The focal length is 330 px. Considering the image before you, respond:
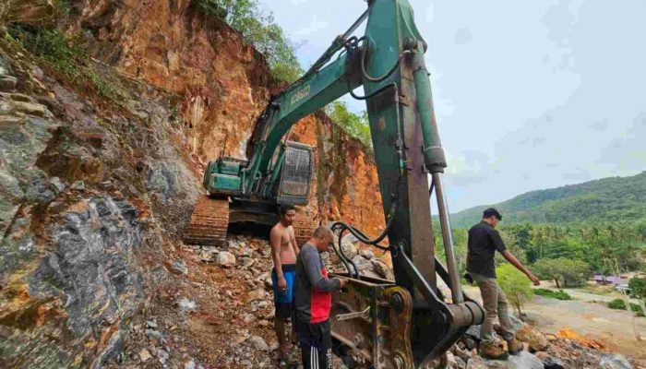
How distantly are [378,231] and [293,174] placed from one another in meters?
9.55

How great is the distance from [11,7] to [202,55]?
6.05m

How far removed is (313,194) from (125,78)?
7.15m

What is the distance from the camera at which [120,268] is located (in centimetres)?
284

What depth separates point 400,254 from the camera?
2.49 metres

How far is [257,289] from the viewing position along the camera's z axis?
171 inches

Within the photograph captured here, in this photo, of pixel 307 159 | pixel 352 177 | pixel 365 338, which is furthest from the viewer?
pixel 352 177

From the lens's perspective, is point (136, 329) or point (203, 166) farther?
point (203, 166)

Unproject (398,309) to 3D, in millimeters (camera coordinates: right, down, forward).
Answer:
(535, 890, 2357)

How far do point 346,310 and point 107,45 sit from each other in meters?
8.07

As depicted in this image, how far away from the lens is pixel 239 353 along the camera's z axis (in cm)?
301

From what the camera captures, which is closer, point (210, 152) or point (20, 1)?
point (20, 1)

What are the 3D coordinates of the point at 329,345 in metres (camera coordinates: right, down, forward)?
(0.05, 1.21, 2.48)

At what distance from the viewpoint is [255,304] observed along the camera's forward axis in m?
3.95

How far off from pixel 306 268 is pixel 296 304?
30 cm

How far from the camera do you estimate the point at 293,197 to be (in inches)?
245

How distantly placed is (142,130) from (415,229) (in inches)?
226

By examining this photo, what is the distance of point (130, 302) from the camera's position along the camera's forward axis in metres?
2.79

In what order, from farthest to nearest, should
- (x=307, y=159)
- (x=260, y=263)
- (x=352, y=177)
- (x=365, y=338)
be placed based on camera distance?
(x=352, y=177)
(x=307, y=159)
(x=260, y=263)
(x=365, y=338)

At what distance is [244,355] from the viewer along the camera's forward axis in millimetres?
2996

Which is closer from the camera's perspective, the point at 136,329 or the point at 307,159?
the point at 136,329

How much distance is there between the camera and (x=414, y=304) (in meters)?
2.35

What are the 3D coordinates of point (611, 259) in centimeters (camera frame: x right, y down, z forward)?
(4294, 1120, 4934)
